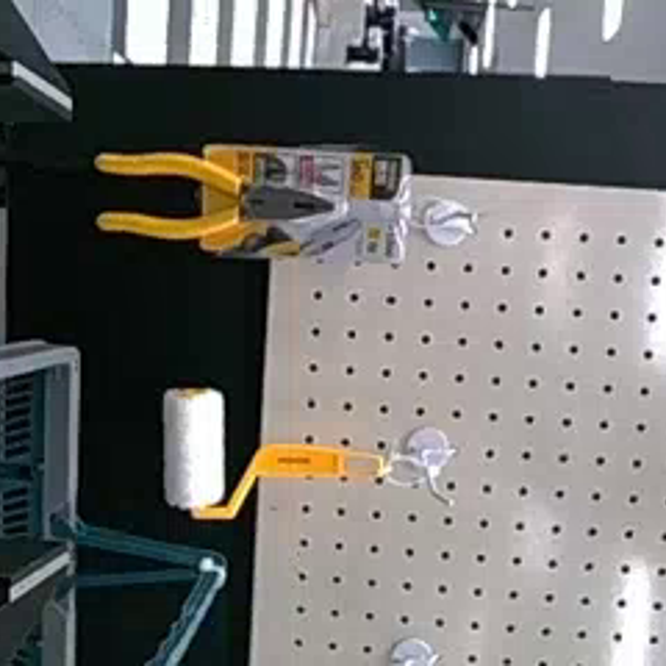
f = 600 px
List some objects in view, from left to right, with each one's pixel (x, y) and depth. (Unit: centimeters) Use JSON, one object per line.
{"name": "yellow paint roller", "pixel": [192, 417], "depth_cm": 42.2}
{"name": "yellow handled pliers", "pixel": [253, 203], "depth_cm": 38.8}
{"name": "white pegboard hook", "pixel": [420, 459], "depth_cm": 47.8}
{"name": "white pegboard hook", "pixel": [448, 223], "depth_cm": 46.1}

